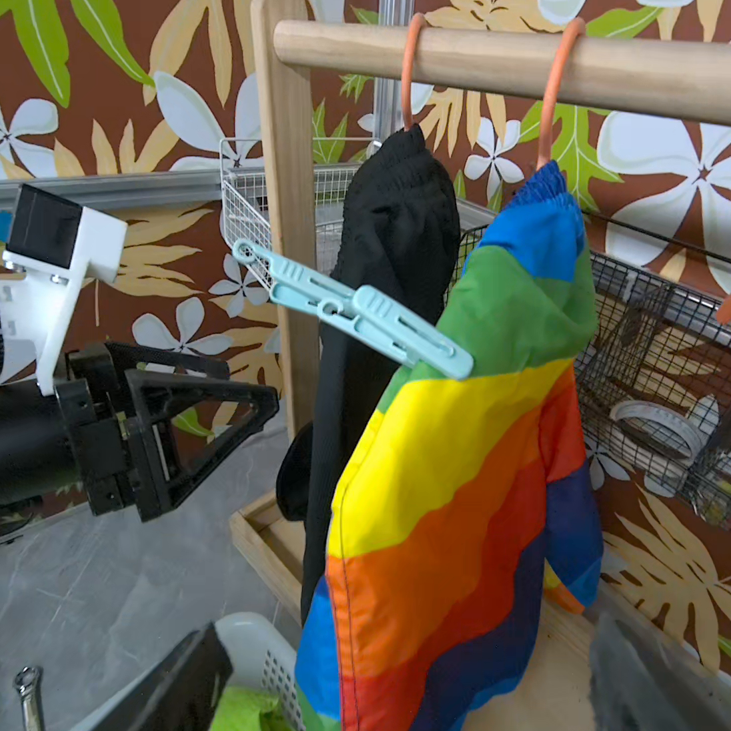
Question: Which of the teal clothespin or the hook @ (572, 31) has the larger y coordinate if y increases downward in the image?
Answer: the teal clothespin

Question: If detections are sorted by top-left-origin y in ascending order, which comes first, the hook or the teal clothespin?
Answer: the hook

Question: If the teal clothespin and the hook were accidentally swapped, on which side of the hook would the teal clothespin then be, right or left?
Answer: right

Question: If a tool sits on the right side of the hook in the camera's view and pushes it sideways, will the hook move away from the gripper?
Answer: no

